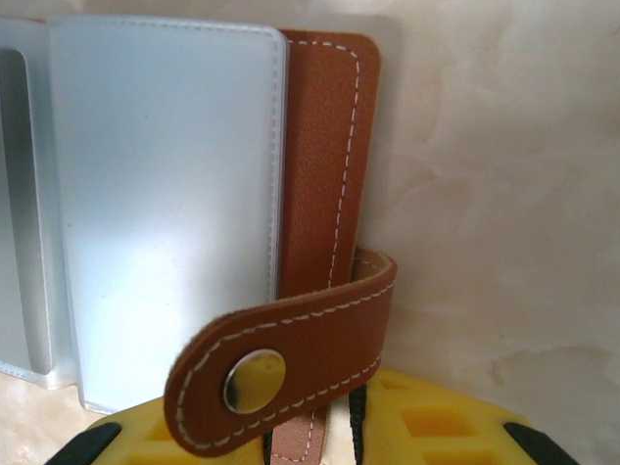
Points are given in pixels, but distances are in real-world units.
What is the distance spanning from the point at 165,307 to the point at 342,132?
54 mm

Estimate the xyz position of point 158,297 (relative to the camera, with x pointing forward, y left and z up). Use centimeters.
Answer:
(8.5, 3.4, -1.4)

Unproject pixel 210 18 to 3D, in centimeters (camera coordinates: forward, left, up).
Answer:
(8.4, 2.2, 4.7)

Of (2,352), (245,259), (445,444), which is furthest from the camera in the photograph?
(2,352)

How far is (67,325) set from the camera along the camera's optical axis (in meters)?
0.100

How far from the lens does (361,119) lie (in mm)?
71

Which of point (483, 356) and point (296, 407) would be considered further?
point (483, 356)

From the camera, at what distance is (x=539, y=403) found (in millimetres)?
80

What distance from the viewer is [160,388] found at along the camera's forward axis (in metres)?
0.092

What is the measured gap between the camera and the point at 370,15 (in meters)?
0.074

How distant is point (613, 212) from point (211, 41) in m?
0.078

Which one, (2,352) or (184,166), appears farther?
(2,352)

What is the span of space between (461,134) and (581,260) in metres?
0.033

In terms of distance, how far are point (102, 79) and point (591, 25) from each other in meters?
0.088

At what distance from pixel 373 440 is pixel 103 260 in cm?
6.8

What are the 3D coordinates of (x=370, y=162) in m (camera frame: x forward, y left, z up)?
(0.080, -0.013, 0.014)

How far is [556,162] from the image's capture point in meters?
0.070

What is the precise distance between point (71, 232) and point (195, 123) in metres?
0.041

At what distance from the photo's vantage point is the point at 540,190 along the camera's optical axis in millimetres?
72

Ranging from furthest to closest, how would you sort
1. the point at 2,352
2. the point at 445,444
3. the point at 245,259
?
the point at 2,352
the point at 245,259
the point at 445,444

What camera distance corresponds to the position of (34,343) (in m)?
0.104

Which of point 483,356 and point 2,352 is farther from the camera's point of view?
point 2,352

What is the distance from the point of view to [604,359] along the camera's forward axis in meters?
0.074
